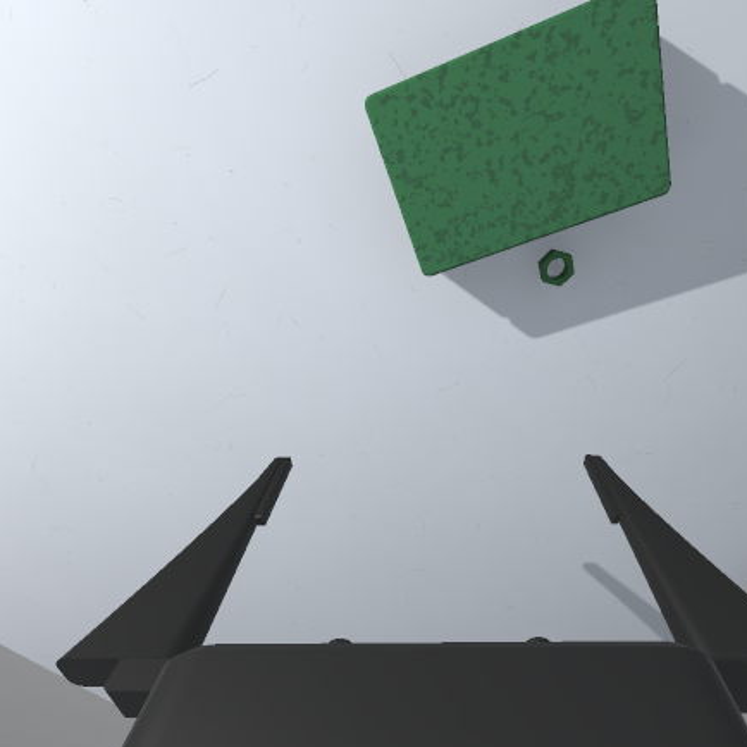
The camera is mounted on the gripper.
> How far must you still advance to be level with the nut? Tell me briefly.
6.9 cm along the approach axis.
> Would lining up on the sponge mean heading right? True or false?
true
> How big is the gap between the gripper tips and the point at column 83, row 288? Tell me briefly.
The fingertips are 17.7 cm from the point at column 83, row 288.
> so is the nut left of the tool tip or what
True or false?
false
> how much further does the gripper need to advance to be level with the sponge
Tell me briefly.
Something like 4.9 cm.
